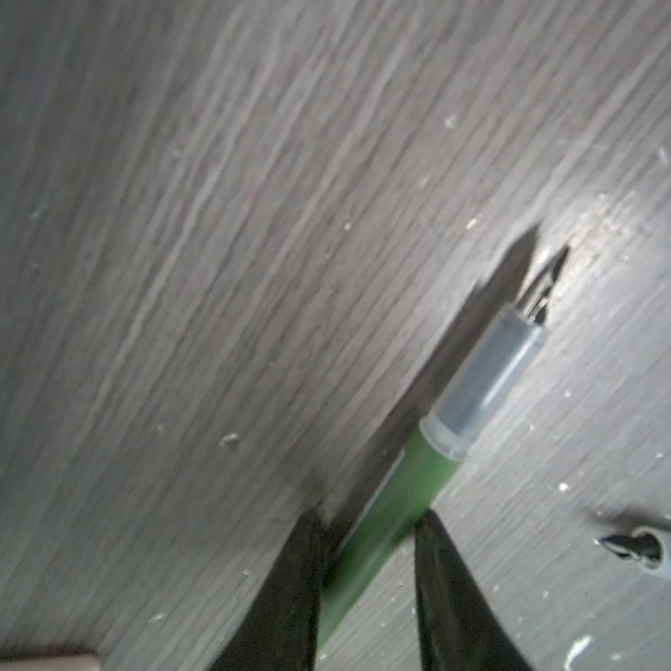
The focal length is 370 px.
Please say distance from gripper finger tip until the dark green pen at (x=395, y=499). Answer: 0.7in, roughly.
